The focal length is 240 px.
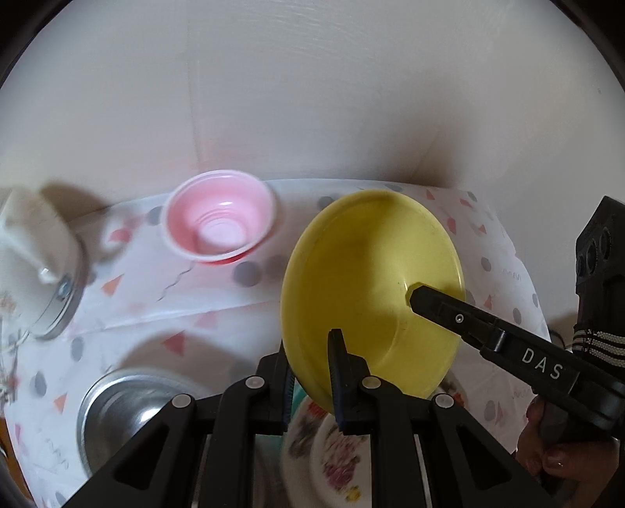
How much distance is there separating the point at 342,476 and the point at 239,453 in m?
0.159

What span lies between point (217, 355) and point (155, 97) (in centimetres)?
25.0

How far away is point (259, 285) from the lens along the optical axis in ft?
0.736

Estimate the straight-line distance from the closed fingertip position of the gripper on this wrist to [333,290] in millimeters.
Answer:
31

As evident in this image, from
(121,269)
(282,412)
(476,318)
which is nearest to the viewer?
(282,412)

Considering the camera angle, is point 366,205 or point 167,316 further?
point 167,316

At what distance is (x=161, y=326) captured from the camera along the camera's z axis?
186 mm

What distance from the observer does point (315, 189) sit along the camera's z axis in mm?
296

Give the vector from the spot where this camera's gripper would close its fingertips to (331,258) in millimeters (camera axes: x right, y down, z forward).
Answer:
(12, -44, 8)

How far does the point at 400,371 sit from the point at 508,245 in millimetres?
416

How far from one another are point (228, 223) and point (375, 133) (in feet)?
0.738

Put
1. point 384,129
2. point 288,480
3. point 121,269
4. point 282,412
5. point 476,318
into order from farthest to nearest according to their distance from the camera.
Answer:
point 384,129 > point 121,269 > point 288,480 > point 476,318 > point 282,412

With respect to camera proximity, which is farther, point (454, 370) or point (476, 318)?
point (454, 370)

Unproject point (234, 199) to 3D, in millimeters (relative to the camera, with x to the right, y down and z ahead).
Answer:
(-80, -80, 239)

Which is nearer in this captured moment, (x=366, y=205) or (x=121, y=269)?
(x=366, y=205)

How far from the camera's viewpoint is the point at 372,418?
0.210ft

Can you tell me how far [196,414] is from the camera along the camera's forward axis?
0.208ft

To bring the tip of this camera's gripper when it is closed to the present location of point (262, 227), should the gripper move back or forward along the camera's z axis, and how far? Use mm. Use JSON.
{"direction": "forward", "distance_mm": 88}

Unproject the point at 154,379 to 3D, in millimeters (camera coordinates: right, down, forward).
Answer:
(-136, 91, 164)

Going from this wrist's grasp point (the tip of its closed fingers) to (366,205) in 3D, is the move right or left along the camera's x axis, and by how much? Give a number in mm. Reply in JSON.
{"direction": "right", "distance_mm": 31}

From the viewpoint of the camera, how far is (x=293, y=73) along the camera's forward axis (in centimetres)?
17.8

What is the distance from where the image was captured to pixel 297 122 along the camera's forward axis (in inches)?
9.27

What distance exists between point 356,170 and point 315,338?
0.933 feet

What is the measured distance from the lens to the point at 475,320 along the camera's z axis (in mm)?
105

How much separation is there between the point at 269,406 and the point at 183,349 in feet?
0.494

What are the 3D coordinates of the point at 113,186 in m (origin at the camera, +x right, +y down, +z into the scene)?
(-0.238, -0.106, 0.205)

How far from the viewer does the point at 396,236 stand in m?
0.144
